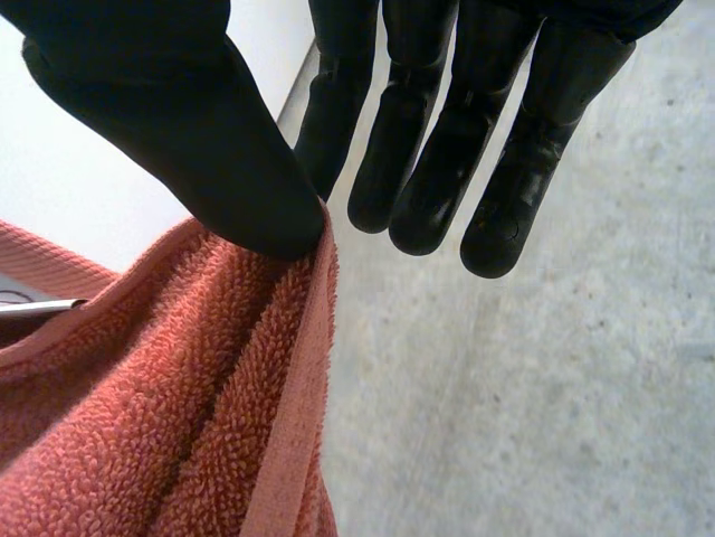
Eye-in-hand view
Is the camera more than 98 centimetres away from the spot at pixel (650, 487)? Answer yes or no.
no
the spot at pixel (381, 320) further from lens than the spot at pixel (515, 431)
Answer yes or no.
yes
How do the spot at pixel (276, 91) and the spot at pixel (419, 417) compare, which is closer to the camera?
spot at pixel (419, 417)
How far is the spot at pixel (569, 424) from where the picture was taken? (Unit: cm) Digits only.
60.2
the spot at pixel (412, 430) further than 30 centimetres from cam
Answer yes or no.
yes
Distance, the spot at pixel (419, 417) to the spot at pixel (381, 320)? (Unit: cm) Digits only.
17.4
